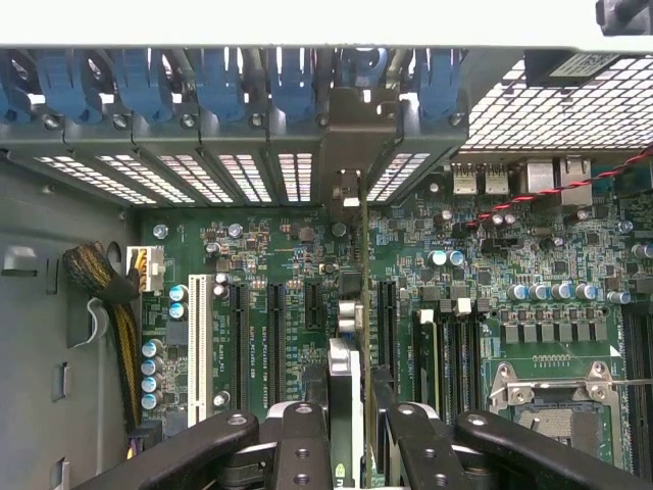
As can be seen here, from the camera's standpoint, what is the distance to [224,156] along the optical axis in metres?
0.138

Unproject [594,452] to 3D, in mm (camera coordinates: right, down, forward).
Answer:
(154, 116, 228)

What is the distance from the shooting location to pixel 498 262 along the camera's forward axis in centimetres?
23.6

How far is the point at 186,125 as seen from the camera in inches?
4.80

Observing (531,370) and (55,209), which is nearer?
(55,209)

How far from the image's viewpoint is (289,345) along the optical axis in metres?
0.227

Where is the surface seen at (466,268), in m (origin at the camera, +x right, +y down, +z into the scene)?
(0.083, 0.011, 0.235)

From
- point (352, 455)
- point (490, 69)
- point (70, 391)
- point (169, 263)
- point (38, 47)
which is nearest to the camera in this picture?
point (38, 47)

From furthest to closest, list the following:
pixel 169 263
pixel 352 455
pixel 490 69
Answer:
pixel 169 263
pixel 352 455
pixel 490 69

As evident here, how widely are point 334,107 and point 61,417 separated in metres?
0.165

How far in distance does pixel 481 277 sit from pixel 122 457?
0.223 meters

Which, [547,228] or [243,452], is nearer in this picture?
[243,452]

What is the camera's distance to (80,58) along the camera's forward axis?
106 millimetres

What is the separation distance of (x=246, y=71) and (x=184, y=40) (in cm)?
3.7

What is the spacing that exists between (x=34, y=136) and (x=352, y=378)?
13.4 cm

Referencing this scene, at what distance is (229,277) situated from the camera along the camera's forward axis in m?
0.228

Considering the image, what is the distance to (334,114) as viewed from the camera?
119mm

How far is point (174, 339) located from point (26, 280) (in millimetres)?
89

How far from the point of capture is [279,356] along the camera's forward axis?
0.225 meters

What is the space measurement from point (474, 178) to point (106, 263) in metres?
0.189

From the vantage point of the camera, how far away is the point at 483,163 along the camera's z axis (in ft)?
0.726

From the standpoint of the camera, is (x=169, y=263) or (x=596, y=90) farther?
(x=169, y=263)

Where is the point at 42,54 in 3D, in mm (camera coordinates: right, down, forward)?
(-73, -51, 103)
